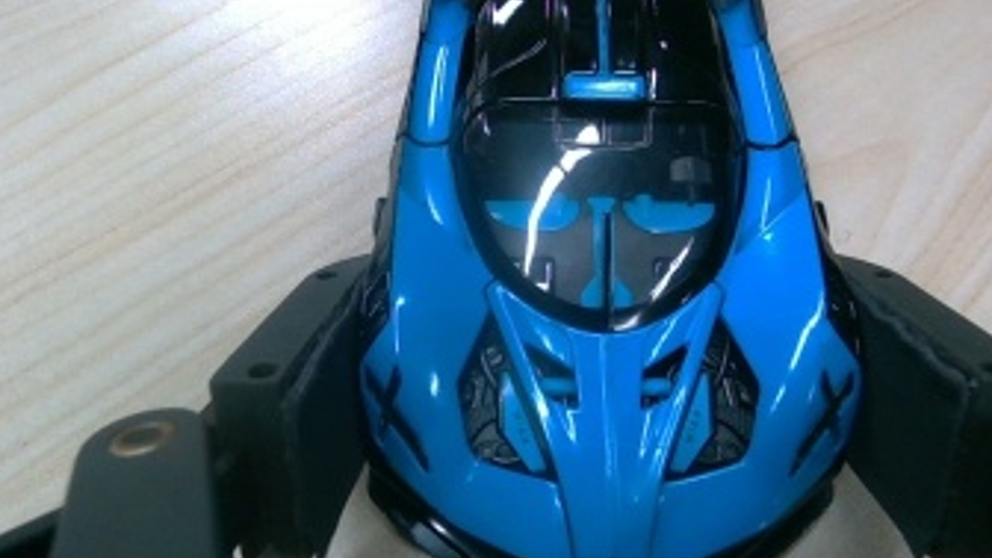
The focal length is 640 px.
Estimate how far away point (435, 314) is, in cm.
7.6
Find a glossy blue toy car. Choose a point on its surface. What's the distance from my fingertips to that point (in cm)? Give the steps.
Where the fingertips would meet: pixel (589, 299), depth ≈ 11.4 cm
Glossy blue toy car: pixel (609, 367), depth ≈ 7.4 cm
Forward = object depth − fingertip depth = 7.4 − 11.4 = -4.0 cm
Right of the fingertips ≈ -0.1 cm
Down from the fingertips ≈ 0.5 cm
Total distance = √(forward² + right² + down²) = √((-4.0)² + (-0.1)² + 0.5²) = 4.0 cm
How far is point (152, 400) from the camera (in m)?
0.104
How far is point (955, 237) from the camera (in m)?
0.119
